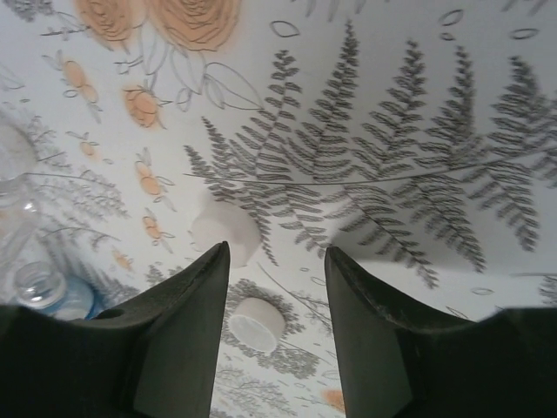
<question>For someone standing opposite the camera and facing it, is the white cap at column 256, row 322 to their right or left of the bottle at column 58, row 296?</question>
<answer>left</answer>
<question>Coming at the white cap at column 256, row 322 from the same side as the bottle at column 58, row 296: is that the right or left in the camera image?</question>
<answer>left</answer>
